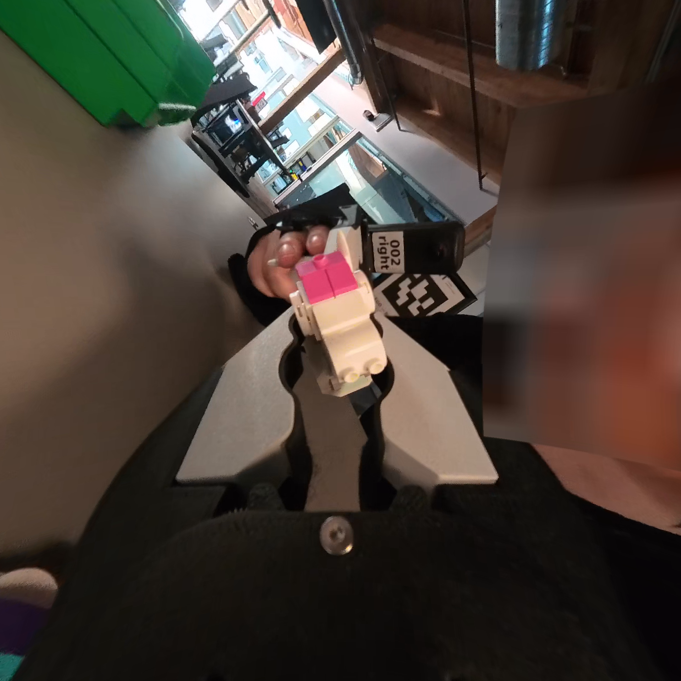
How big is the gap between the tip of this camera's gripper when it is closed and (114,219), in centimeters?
16.7

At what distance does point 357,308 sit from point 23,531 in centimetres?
11.2

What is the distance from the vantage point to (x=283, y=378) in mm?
91

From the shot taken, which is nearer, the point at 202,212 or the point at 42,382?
the point at 42,382

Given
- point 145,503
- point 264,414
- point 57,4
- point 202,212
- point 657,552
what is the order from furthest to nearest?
point 202,212 → point 657,552 → point 57,4 → point 264,414 → point 145,503

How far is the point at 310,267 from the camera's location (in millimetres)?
106

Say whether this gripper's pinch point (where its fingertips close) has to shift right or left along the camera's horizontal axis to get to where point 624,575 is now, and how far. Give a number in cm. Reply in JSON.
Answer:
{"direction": "right", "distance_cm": 22.1}

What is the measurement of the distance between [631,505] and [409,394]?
0.324 metres

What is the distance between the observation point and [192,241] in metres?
0.263

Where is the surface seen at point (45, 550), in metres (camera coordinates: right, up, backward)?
(-0.082, -0.058, -0.079)

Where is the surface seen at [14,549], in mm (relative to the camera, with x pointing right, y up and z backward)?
(-85, -55, -75)

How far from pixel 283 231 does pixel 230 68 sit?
5.175 meters

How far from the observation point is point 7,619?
0.200 ft

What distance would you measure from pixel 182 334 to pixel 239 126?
18.605ft

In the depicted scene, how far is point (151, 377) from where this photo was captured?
141mm

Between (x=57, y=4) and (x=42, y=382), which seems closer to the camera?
(x=42, y=382)

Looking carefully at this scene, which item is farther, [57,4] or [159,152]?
[159,152]

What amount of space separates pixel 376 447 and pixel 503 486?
11.61 inches

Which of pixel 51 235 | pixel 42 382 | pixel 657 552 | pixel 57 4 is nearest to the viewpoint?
pixel 42 382

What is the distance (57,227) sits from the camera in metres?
0.147

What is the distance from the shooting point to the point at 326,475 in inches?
8.72

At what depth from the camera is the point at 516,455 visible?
2.68 inches

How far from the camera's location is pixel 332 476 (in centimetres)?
22.7

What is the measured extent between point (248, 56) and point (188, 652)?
7056mm

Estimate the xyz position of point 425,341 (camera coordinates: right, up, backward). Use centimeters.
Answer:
(12.6, -0.2, -42.5)

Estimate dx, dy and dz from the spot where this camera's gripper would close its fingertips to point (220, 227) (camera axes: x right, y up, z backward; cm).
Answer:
(-14.5, 12.1, -19.2)

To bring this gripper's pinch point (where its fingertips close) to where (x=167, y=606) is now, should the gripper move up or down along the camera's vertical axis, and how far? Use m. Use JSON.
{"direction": "down", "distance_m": 0.054}
